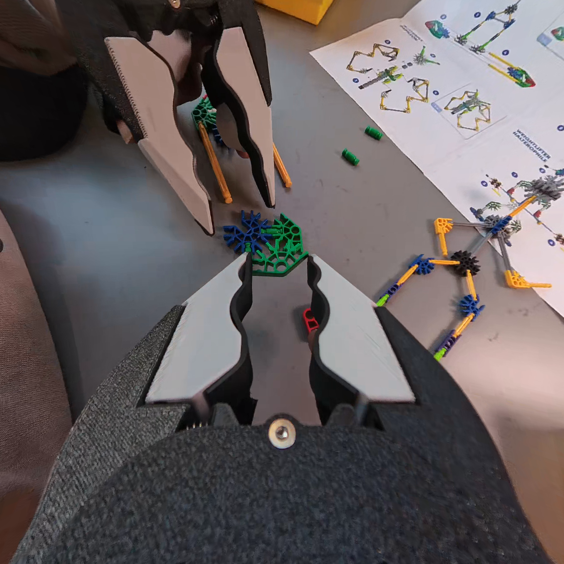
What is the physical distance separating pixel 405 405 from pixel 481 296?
0.608 ft

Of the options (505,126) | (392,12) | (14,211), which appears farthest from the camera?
(392,12)

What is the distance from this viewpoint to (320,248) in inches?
7.61

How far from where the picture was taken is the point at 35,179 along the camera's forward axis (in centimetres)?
18.9

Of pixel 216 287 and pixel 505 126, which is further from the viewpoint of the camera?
pixel 505 126

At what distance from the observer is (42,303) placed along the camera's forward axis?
162mm

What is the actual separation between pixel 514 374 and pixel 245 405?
197 mm

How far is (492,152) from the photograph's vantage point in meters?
0.24

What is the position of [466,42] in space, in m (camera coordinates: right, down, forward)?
(0.215, -0.279, 0.276)

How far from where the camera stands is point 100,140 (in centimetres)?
20.5

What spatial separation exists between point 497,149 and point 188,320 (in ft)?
1.09

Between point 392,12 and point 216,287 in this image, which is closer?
point 216,287

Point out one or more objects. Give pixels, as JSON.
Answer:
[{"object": "red connector", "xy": [310, 319]}]

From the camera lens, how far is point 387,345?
0.256ft

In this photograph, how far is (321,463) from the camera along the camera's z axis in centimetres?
4.7

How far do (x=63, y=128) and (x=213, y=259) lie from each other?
0.17 metres

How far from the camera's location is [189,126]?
0.715 ft

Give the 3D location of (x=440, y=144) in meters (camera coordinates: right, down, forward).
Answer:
(0.159, -0.138, 0.237)
